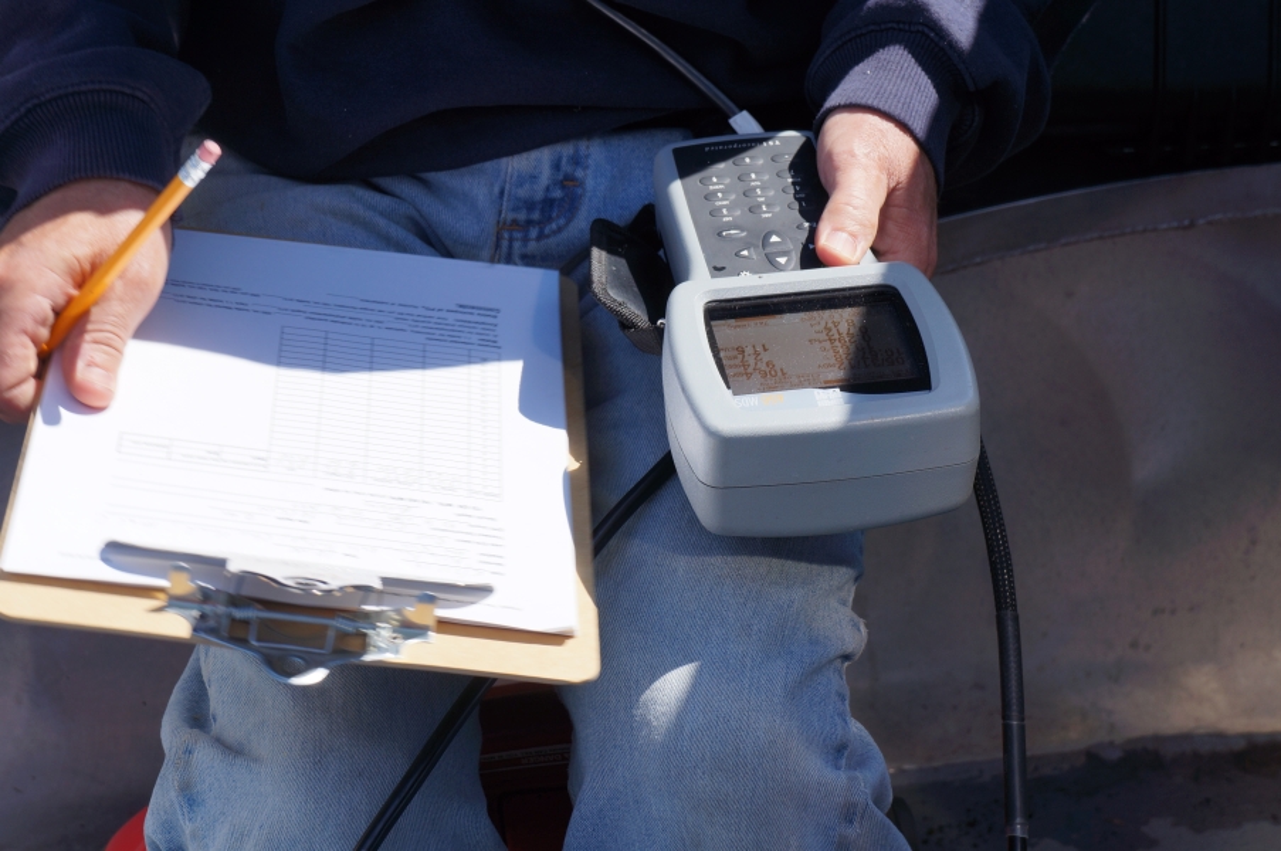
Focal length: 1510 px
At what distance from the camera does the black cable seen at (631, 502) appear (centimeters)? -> 65.4
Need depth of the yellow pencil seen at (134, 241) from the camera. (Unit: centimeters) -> 61.7
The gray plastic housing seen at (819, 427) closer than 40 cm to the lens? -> No.
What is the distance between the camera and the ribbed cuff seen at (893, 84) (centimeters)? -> 70.7
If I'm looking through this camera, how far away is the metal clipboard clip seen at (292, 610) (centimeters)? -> 56.9
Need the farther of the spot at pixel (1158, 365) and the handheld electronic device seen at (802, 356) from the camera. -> spot at pixel (1158, 365)
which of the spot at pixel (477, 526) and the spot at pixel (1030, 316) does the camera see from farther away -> spot at pixel (1030, 316)
